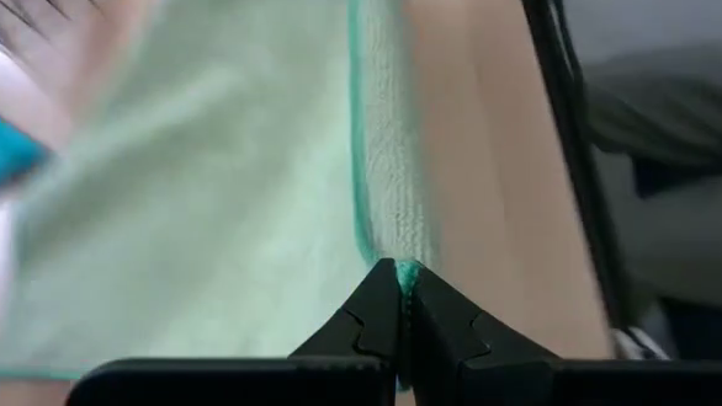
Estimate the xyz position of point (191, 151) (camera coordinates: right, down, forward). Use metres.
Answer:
(-0.131, -0.040, 0.312)

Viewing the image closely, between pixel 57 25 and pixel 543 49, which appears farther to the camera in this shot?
pixel 57 25

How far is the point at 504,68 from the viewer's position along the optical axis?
32.5 centimetres

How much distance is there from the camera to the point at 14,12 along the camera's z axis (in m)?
0.39

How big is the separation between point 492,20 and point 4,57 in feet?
1.44

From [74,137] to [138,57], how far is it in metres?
0.08

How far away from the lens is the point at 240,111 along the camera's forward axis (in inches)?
12.64

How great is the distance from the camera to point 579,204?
0.934ft

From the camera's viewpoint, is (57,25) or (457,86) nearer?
(457,86)

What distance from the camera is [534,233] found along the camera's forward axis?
27.9 cm

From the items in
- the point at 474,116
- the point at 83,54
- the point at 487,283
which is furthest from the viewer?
the point at 83,54

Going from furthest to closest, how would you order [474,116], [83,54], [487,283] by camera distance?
[83,54], [474,116], [487,283]

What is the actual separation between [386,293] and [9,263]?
0.34 metres

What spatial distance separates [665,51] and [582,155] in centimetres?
41.2

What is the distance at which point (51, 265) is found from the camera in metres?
0.29

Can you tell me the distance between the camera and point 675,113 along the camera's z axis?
529mm

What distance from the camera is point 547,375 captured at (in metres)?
0.04

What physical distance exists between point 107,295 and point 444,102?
0.941ft

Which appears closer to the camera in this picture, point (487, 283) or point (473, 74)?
point (487, 283)

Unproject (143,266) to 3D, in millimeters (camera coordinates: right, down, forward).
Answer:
(-155, 45, 285)

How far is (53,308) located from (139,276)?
0.06 meters

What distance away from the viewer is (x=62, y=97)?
0.35m

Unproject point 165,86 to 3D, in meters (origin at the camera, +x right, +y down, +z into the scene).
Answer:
(-0.161, -0.096, 0.331)
